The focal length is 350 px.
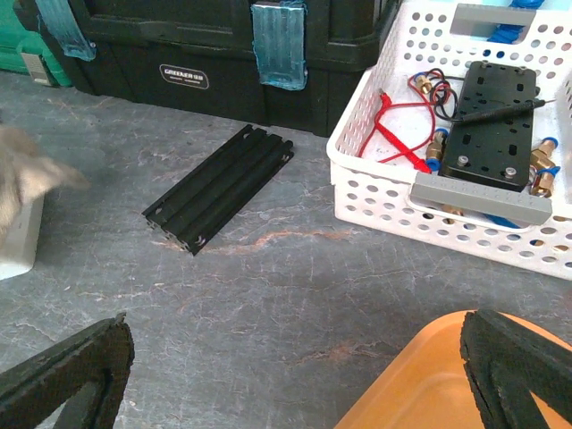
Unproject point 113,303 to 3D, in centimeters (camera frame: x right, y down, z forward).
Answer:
(-13.3, 7.1, 26.9)

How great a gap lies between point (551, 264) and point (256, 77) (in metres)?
0.291

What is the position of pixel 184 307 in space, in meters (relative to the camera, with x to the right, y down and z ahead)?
(-0.075, 0.072, 0.264)

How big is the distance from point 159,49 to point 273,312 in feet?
0.939

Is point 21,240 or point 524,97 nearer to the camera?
point 21,240

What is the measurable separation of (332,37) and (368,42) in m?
0.029

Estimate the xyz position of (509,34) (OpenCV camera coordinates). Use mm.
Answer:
(252, -199, 383)

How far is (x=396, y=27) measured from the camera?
1.258 ft

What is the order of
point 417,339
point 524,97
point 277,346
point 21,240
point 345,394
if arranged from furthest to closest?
point 524,97, point 21,240, point 277,346, point 345,394, point 417,339

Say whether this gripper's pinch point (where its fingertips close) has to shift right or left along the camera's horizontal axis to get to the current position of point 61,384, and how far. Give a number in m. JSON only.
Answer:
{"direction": "left", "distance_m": 0.046}

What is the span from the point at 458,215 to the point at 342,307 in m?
0.105

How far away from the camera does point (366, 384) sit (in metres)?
0.223

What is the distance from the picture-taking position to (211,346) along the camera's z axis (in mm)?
244

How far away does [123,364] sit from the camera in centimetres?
9.4

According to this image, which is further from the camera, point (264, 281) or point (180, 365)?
point (264, 281)

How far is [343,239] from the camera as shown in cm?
29.3

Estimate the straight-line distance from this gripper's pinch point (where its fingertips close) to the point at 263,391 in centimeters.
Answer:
15.4

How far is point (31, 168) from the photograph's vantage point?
25.8 centimetres

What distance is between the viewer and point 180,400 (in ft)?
0.733

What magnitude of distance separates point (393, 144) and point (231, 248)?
197 millimetres

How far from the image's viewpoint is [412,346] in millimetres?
172

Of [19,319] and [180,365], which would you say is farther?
[19,319]

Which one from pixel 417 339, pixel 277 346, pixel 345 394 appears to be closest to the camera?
pixel 417 339

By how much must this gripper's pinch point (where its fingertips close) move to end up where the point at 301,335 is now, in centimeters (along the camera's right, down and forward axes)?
(1.2, 5.4, 15.0)

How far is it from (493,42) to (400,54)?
3.98 inches

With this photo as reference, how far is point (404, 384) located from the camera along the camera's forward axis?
0.615 feet

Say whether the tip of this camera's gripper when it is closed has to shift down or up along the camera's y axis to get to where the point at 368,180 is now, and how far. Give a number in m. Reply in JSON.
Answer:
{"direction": "up", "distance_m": 0.056}
